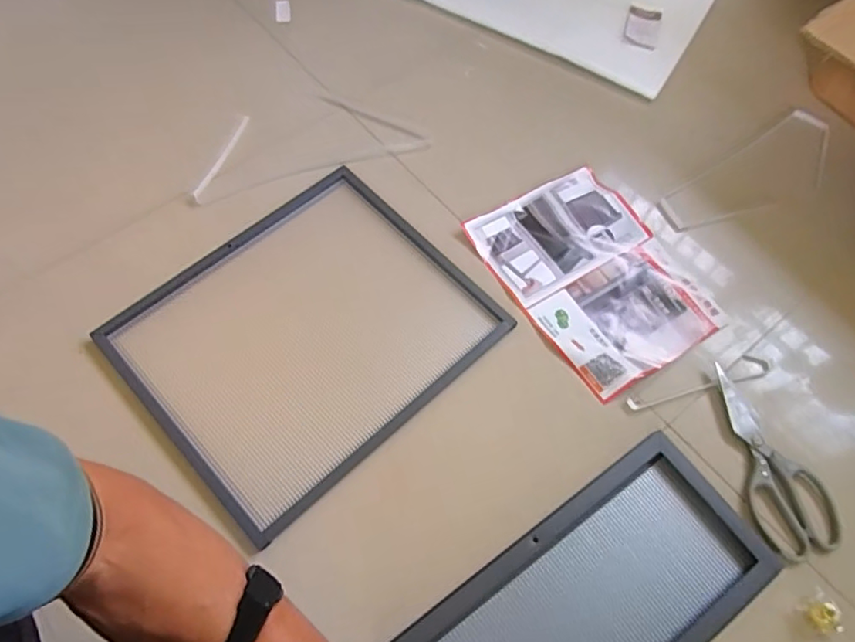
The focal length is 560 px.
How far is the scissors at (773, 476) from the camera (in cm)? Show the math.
Edges: (715, 375), (841, 540)
Real span across the line of sight ≈ 22.0 cm
Apparent span = √((841 − 715)² + (540 − 375)²) = 208 px
Distance = focal length × real span / apparent span = 560 × 22.0 / 208 = 59.2 cm
